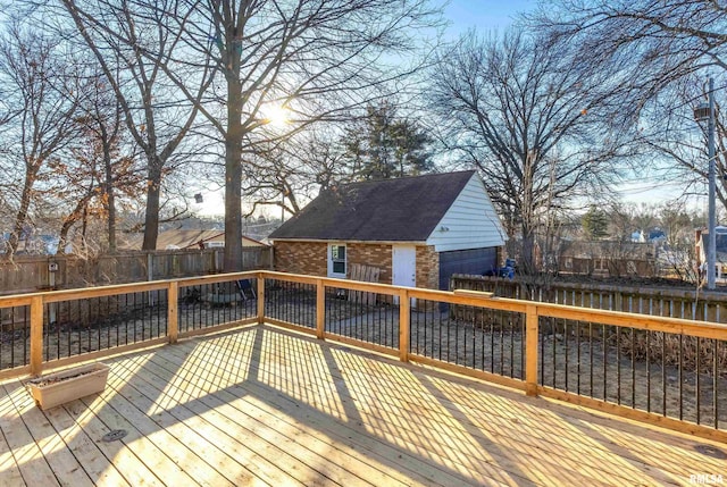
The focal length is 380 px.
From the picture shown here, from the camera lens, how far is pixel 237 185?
410 inches

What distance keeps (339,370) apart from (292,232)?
10.4 metres

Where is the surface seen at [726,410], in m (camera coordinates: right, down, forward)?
(4.06, 1.87, 4.29)

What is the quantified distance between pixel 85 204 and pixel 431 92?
531 inches

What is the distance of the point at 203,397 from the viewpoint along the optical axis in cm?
354

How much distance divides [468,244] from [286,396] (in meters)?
10.0

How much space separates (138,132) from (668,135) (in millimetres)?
12444

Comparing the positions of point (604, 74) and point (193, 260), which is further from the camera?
point (193, 260)

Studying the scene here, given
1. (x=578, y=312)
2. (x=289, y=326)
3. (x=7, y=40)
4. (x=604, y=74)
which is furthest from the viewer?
(x=7, y=40)

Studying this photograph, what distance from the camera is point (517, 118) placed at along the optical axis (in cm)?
1703

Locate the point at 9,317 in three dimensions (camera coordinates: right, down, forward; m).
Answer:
(-7.56, 1.58, 8.19)

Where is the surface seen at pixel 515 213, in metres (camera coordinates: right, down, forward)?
(5.69, -1.11, 14.37)

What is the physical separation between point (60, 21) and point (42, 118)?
8.14 feet

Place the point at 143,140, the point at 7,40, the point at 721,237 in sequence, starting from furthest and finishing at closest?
the point at 721,237 → the point at 143,140 → the point at 7,40

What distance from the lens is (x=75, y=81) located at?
880cm

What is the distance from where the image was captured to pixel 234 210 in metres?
10.7

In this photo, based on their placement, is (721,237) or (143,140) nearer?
(143,140)

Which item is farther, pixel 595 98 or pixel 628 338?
pixel 628 338

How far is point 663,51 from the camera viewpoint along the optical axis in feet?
12.2

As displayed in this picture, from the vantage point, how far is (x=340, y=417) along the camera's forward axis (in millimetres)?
3172

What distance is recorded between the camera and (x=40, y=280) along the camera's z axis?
864 cm

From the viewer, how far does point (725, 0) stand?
11.2 feet

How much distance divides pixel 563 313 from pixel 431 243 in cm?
715
